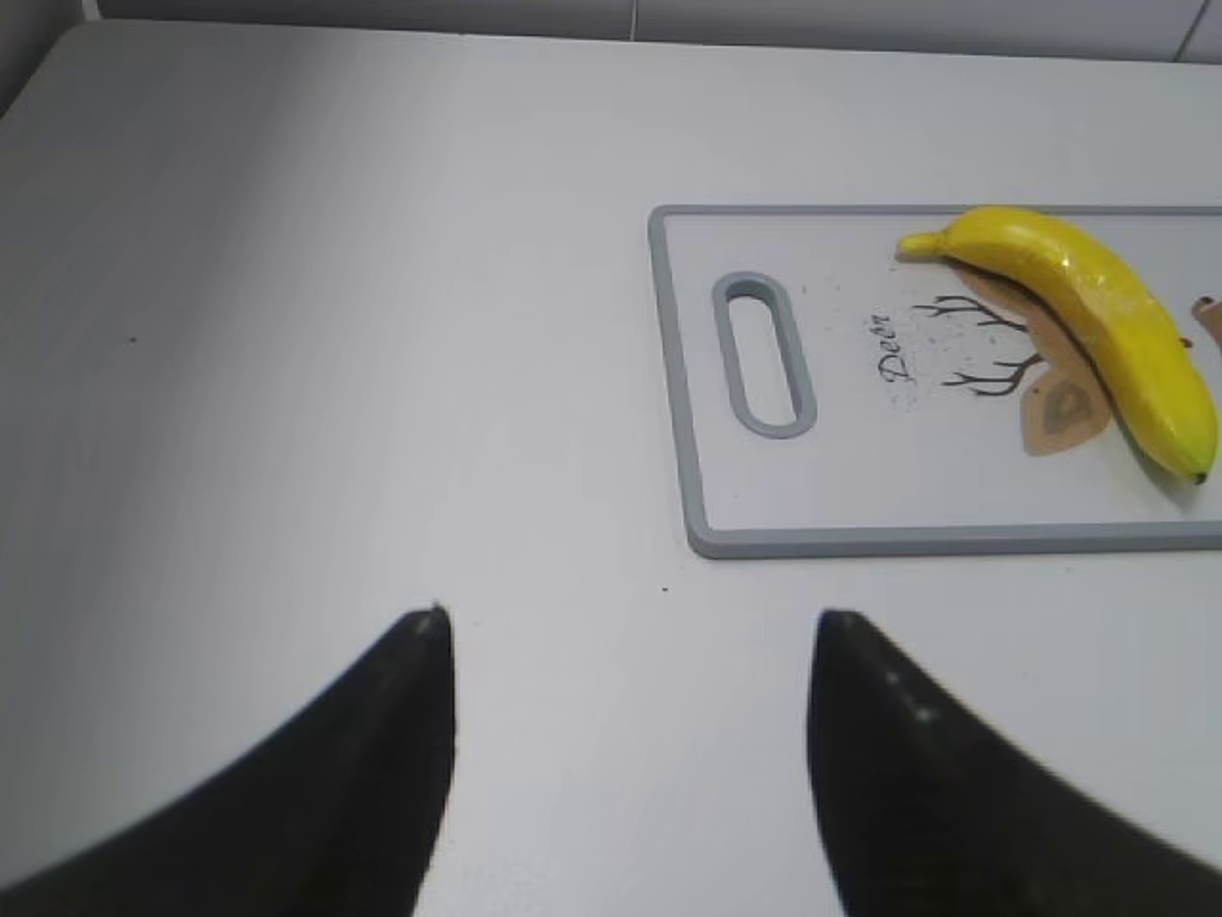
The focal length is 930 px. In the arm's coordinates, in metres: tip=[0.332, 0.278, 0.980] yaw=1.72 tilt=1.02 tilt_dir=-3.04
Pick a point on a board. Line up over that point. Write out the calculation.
Board: at (860, 543)
Where the gripper would land: below the picture
Error right in the picture ≈ 0.117 m
Error up in the picture ≈ 0.157 m
Picture right, in the arm's axes = (cos(yaw), sin(yaw)) = (cos(1.72), sin(1.72)) = (-0.149, 0.989)
Picture up, in the arm's axes = (-sin(yaw), cos(yaw)) = (-0.989, -0.149)
Move = error right × picture right + error up × picture up = 0.117 × (-0.149, 0.989) + 0.157 × (-0.989, -0.149) = (-0.173, 0.092) m
Target = tip + move = (0.332, 0.278) + (-0.173, 0.092) = (0.159, 0.370) m
Distance to move = √((-0.173)² + 0.092²) = 0.196 m
Lined up before the move (within 0.02 m)? 0.196 ≥ 0.02, so no
